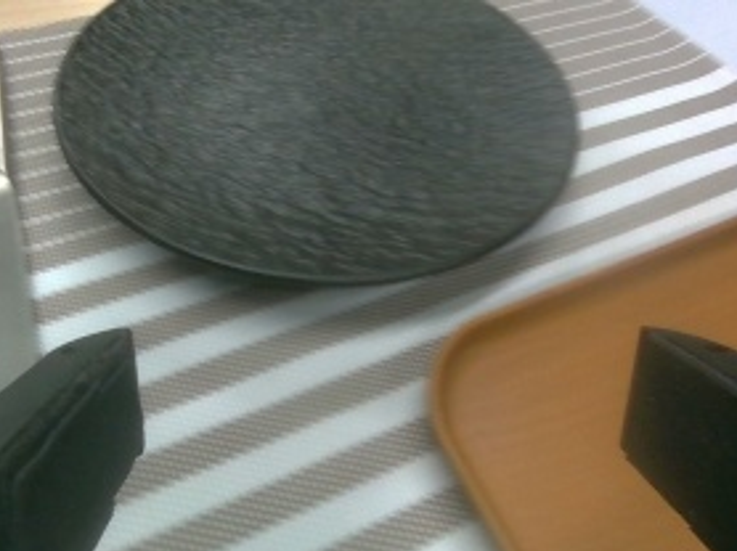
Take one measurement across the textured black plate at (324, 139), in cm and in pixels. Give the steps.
True span ≈ 19.2 cm
Edge pixels: (62, 141), (573, 141)
Apparent span = 573 − 62 = 511 px
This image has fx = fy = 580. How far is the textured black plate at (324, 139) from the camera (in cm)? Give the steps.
Depth = focal length × true span ÷ apparent span = 580 × 19.2 ÷ 511 = 21.8 cm
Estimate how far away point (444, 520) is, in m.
0.16
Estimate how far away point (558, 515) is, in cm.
16.3
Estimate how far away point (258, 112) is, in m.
0.24
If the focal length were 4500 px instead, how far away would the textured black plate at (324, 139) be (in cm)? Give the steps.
Depth = focal length × true span ÷ apparent span = 4500 × 19.2 ÷ 511 = 169.1 cm
